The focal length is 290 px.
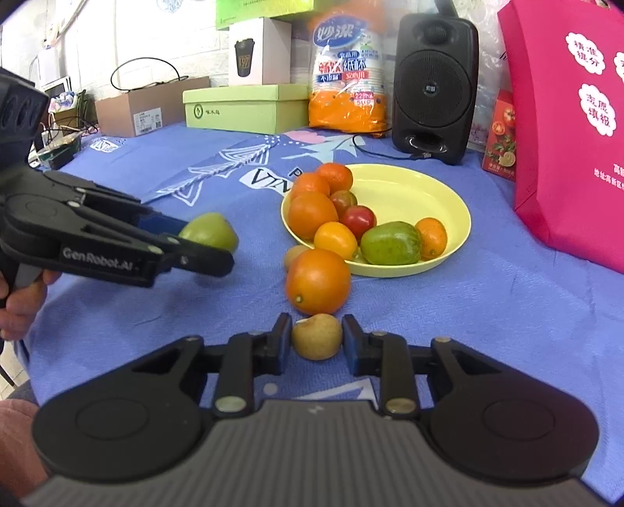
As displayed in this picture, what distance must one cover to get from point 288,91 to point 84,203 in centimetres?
40.6

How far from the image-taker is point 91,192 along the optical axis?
15.1 cm

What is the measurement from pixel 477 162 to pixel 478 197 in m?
0.12

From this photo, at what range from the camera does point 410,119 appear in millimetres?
385

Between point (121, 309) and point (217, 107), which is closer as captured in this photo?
point (121, 309)

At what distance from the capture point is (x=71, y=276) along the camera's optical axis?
0.20 meters

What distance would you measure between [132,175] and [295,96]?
30.9cm

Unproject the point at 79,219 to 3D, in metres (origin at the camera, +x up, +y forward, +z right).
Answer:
(0.014, 0.099, -0.106)

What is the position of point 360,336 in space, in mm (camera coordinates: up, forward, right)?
(-32, 105, 17)

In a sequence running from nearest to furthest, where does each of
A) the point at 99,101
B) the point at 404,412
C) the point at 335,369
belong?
the point at 404,412 → the point at 335,369 → the point at 99,101

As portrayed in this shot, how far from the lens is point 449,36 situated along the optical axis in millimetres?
289

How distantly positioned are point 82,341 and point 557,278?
0.40 meters

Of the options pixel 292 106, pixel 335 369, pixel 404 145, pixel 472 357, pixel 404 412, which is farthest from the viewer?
pixel 292 106

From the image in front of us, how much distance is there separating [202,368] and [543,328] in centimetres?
22.7

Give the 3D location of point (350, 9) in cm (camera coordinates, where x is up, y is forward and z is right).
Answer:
(43.9, 39.1, 6.6)

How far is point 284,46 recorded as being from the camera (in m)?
0.49

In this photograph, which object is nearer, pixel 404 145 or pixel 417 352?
pixel 417 352

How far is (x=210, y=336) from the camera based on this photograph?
0.17 meters

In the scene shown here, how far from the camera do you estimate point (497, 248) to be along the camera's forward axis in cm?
23.8

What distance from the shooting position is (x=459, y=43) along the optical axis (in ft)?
0.93

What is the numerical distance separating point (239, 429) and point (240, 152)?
42.4 centimetres

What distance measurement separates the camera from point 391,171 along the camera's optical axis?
0.33 meters

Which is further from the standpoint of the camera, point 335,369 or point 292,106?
point 292,106
